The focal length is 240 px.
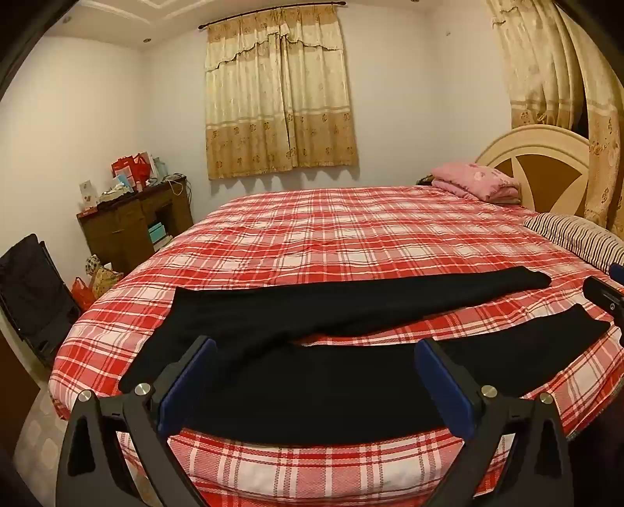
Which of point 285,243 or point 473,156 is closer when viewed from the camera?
point 285,243

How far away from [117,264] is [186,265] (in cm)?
162.7

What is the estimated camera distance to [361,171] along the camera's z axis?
2.338 m

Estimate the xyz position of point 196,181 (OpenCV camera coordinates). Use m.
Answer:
(-1.360, -1.011, 2.403)

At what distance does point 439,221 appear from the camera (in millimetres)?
851

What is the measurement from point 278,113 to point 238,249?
1.948 meters

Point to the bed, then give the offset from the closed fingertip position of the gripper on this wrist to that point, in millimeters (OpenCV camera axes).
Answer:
[351, 234], offset (120, -146, 636)

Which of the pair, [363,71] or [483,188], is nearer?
[483,188]

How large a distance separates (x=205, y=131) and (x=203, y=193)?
729 millimetres

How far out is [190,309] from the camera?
0.433m

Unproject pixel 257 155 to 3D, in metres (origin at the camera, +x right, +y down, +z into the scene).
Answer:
(-0.580, -1.171, 2.221)

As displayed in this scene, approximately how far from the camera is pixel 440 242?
0.660 metres

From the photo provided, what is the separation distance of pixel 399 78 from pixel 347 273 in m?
2.493

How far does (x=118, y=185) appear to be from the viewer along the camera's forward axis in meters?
1.544

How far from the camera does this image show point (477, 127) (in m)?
1.413

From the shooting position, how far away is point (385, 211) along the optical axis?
98.6 cm

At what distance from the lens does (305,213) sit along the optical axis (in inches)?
40.44

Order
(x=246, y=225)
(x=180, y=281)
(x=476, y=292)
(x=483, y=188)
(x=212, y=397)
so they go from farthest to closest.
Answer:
(x=483, y=188), (x=246, y=225), (x=180, y=281), (x=476, y=292), (x=212, y=397)
